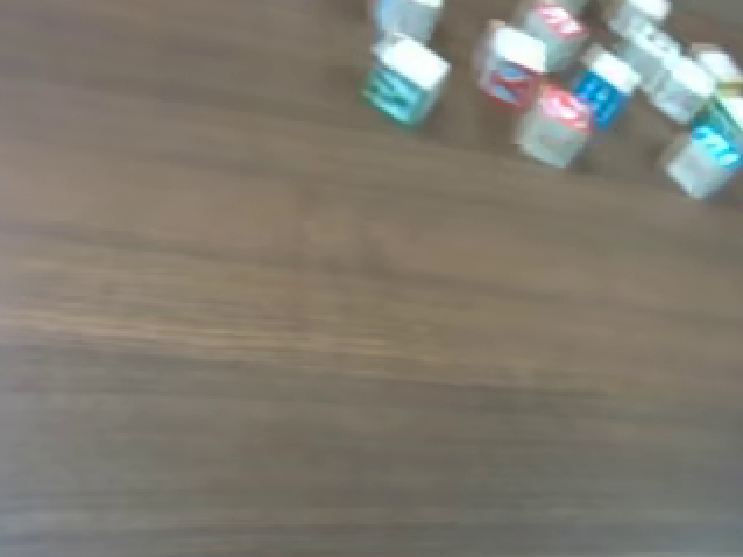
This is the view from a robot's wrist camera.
Planning a pinch grasp on the letter cube near 511,52: how wide is it? No need to be exact.
I'd put it at 4 cm.
What depth does the camera see the letter cube near 511,52 at? No need to be exact.
About 45 cm from the camera.
